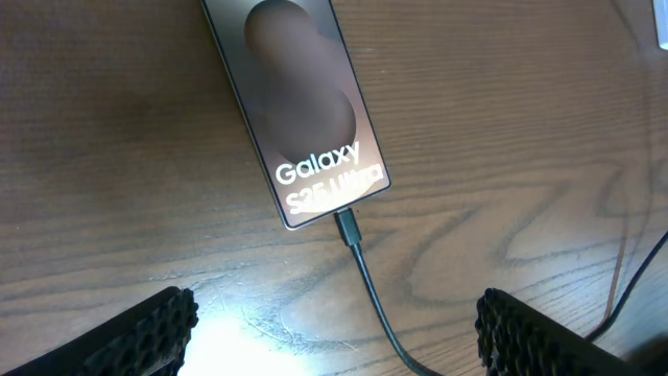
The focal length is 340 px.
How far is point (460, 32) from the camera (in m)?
0.269
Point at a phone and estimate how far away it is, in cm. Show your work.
Pixel: (279, 38)
Edges: (244, 116), (355, 75)
Apparent size = √((355 − 244)² + (116 − 75)²) = 118 px
Physical size ≈ 7.6 cm
Depth = focal length × physical size ÷ apparent size = 340 × 7.6 ÷ 118 = 21.9 cm
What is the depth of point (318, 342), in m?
0.220
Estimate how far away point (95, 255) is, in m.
0.174
